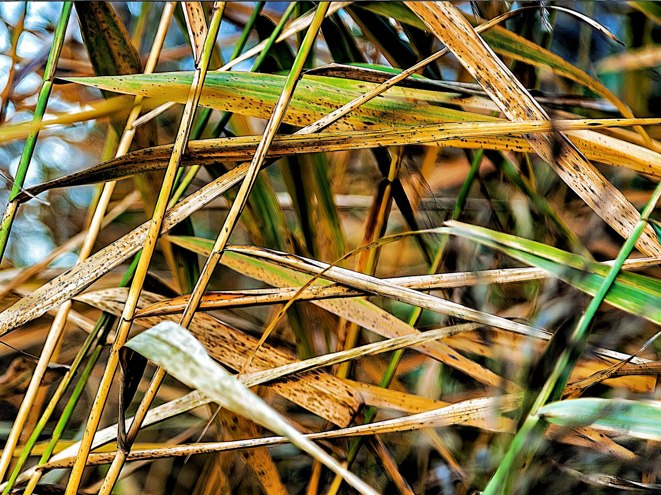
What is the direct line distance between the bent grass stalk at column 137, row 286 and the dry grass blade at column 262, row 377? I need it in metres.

It comes to 0.084 metres.

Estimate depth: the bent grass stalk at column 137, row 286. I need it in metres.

Approximately 0.257 metres.

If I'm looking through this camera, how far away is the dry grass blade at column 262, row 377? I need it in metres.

0.291 metres or so.

